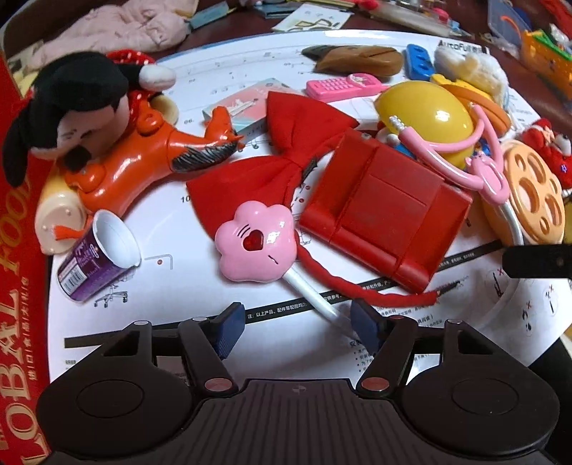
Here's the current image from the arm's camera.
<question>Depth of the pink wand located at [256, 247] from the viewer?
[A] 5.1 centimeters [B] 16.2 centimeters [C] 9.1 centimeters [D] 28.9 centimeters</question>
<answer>B</answer>
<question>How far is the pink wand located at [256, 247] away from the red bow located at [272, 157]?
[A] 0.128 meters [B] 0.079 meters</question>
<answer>B</answer>
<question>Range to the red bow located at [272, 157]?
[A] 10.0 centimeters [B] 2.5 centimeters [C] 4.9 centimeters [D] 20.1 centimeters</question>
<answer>D</answer>
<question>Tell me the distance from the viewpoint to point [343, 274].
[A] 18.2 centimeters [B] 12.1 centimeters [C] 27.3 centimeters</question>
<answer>A</answer>
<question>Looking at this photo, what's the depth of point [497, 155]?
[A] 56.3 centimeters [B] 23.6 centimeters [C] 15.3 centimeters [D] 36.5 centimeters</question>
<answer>C</answer>
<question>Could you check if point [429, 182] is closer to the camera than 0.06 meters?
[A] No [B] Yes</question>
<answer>A</answer>
